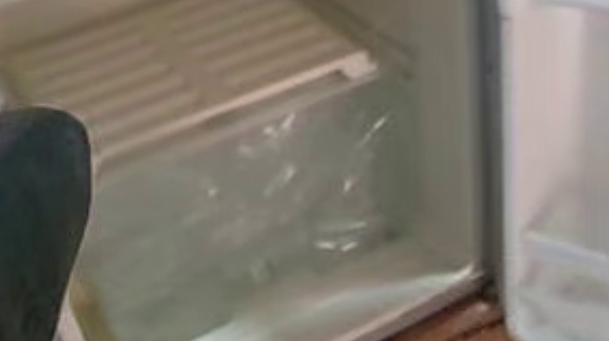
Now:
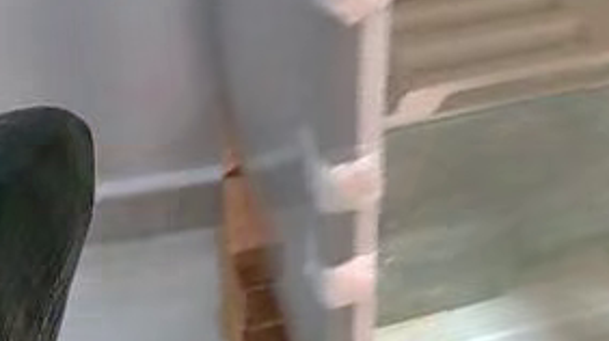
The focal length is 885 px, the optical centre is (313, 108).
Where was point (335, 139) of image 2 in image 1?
out of view
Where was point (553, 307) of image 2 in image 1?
[269, 321]
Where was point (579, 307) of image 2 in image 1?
[289, 316]
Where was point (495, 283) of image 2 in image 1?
[220, 314]
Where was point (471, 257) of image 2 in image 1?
[191, 295]
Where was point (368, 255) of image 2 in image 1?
hidden
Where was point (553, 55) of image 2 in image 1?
[179, 117]
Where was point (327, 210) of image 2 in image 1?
hidden
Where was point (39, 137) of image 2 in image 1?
on the gripper
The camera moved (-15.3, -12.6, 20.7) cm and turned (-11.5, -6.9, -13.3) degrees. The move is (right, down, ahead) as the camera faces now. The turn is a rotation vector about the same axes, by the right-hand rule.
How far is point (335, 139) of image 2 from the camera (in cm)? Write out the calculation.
Match in image 1: out of view, so can't triangulate
Depth ~ 42.0 cm
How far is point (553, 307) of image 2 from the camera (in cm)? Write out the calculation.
Match in image 1: (269, 321)
Lens distortion: small
Without the rotation = (269, 321) rotated by (11.5, 6.9, 13.3) degrees = (349, 137)
Disparity in x = 349 - 553 = -204 px
Pixels from centre = 349 - 313 = 36 px
Depth = (focal length * move right - pixels from centre * move ahead) / disparity = (885 * (-15.3) - 36 * 20.7) / (-204) = (-13540.5 - 745.2) / (-204) = -14285.7 / (-204) = 70.0 cm
